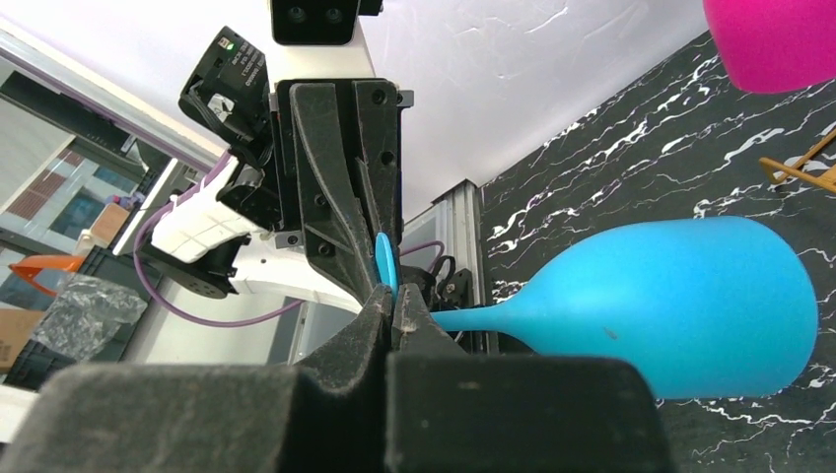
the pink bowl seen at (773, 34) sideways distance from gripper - right by 20.0 cm
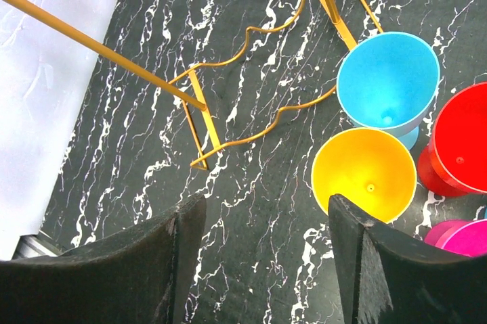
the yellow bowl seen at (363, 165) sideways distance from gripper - right by 9.4 cm
